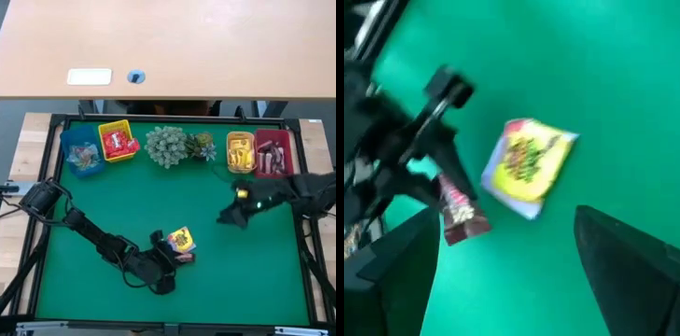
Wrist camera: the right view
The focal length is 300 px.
The left/right gap between the gripper fingers and the packet seen at (x=528, y=163) measures 3 cm right.
The TCP must translate sideways to align with the held bar seen at (x=461, y=214), by 3 cm left.
Moving straight along its axis, the tool tip reaches the level of the held bar seen at (x=461, y=214) after 14 cm.
